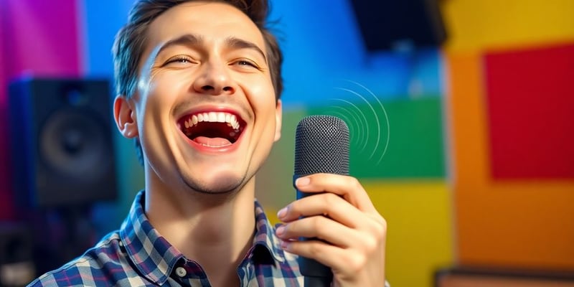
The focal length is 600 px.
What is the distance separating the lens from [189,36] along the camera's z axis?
1.23m

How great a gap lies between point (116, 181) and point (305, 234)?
2.52 metres

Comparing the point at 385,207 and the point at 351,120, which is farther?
the point at 385,207

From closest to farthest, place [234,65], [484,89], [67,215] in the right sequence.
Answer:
[234,65]
[484,89]
[67,215]

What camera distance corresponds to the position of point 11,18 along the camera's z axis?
3.32m

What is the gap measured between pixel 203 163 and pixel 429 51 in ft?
5.89

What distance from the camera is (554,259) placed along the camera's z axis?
244cm

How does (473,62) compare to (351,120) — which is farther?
(473,62)

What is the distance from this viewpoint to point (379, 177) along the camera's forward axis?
277 cm

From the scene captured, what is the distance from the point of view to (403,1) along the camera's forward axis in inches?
98.2

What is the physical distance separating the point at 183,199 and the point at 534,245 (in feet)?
5.94

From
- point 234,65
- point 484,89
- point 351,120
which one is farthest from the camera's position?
point 484,89

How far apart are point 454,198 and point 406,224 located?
246mm

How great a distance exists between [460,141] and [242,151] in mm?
1681

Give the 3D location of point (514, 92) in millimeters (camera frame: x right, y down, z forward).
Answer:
(963, -217, 2527)

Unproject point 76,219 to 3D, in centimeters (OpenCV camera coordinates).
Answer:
(-111, 40, 314)

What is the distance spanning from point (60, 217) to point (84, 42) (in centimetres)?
115

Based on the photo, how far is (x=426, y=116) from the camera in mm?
2678

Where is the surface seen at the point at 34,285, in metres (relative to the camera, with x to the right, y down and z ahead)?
(-0.46, 0.26, 1.09)

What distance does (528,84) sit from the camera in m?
2.50

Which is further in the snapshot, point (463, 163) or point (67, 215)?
point (67, 215)

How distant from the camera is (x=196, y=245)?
1210 mm

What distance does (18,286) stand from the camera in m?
2.74
